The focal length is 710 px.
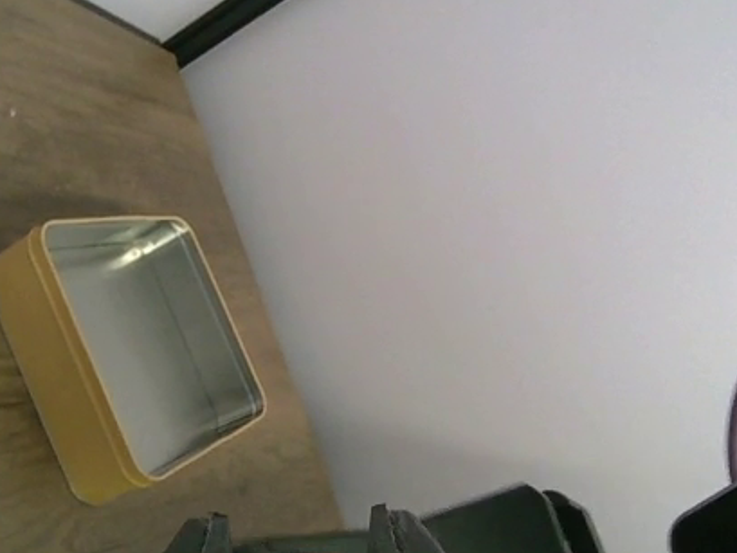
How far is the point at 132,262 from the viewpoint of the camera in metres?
0.592

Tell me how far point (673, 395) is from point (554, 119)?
300 mm

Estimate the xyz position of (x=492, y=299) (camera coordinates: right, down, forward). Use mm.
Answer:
(130, 25, 767)

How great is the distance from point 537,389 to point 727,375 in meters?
0.173

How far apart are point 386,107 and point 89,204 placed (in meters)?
0.374

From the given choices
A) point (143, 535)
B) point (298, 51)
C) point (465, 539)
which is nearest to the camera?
point (465, 539)

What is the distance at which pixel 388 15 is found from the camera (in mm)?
821

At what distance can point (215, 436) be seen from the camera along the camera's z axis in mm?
566

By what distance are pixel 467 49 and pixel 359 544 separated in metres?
0.736

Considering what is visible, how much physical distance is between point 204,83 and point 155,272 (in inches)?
14.96

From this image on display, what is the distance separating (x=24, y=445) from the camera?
0.414 meters

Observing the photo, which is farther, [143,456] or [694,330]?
[694,330]

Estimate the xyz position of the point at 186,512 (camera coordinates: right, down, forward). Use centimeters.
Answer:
(-13.9, 18.1, 52.3)

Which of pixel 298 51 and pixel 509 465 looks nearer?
pixel 509 465

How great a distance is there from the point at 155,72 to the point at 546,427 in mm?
573

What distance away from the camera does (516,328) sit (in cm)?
75.8

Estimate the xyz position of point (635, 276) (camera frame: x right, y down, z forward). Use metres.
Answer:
(0.262, 0.001, 0.727)

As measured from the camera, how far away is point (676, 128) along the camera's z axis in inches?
28.45

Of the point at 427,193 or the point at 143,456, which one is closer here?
the point at 143,456

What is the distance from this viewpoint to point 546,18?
0.765 m

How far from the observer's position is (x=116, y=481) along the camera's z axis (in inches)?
16.63

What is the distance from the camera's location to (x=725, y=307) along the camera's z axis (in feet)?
2.303

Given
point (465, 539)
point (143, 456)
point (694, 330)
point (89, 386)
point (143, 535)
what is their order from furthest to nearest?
point (694, 330) > point (143, 456) > point (143, 535) > point (89, 386) > point (465, 539)
